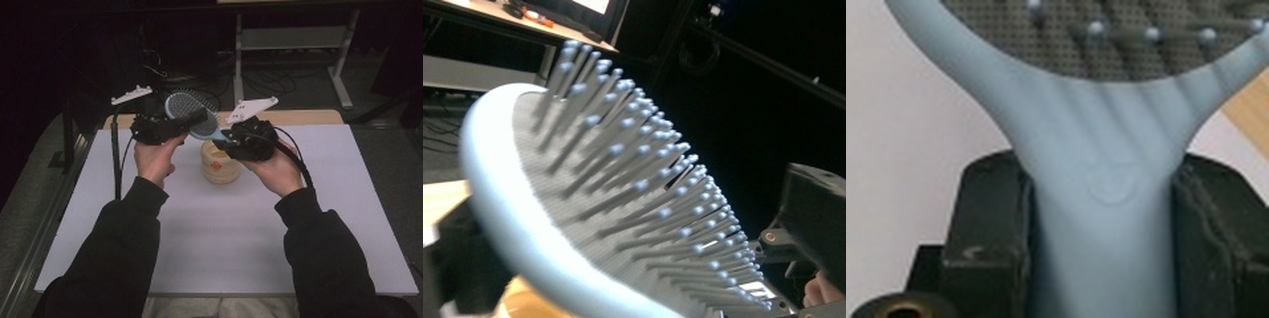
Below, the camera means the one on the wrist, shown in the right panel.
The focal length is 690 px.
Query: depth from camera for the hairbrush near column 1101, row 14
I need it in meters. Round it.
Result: The depth is 0.09 m.
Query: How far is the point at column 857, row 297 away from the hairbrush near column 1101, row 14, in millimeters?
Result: Straight line: 249 mm.
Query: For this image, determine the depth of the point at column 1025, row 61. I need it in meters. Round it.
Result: 0.09 m or so.
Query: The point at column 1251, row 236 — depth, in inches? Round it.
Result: About 3 in.
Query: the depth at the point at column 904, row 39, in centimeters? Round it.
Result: About 42 cm from the camera.
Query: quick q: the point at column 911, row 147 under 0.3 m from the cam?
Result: no
